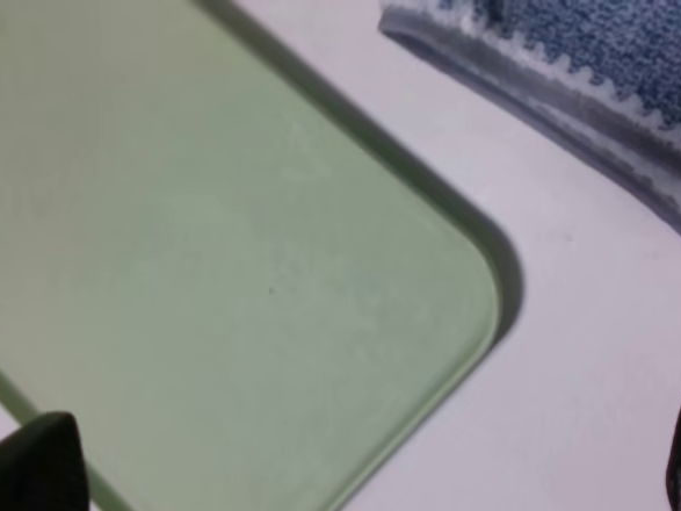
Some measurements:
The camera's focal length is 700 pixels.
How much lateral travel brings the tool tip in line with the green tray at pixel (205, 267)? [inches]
Left by 2.8 inches.
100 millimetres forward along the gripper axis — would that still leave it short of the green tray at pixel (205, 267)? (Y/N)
Y.
